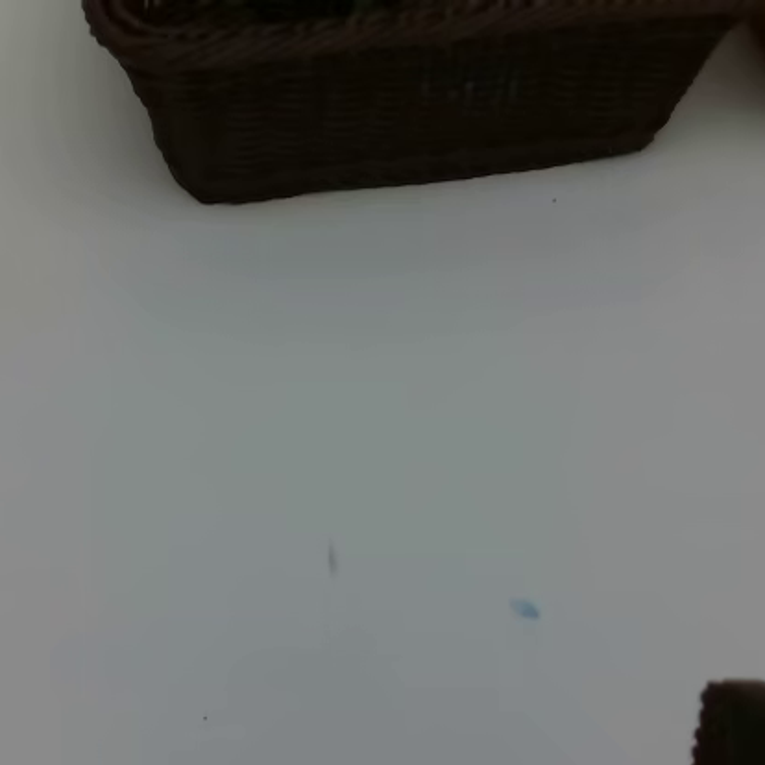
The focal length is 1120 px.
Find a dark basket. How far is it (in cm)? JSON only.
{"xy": [416, 91], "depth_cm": 50.2}
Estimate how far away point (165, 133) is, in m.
0.513
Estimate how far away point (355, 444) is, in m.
0.456
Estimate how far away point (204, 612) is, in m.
0.406
